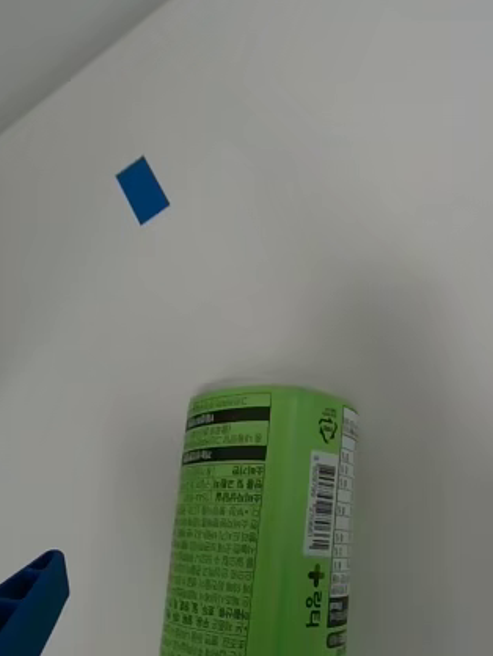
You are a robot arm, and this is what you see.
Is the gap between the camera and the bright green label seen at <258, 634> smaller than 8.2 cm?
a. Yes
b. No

b

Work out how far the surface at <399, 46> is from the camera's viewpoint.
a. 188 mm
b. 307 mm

b

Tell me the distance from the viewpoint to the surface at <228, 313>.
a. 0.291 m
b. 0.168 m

a

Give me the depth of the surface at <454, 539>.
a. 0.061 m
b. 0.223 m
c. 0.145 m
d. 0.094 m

b

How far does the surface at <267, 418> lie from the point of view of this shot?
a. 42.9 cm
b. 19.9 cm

b

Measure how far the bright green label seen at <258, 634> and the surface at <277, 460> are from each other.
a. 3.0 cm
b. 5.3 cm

b

